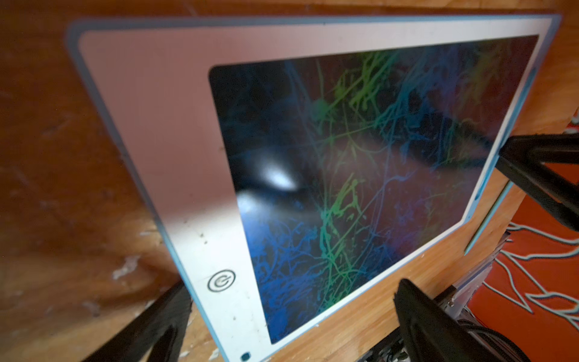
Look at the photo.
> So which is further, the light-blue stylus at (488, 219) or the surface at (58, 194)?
The light-blue stylus at (488, 219).
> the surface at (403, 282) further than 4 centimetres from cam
Yes.
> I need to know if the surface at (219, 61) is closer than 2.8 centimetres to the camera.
No.
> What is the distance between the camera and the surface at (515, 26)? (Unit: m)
0.127 metres.
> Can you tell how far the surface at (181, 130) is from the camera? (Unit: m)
0.066 metres.
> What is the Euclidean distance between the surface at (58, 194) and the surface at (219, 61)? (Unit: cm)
6.1 centimetres.
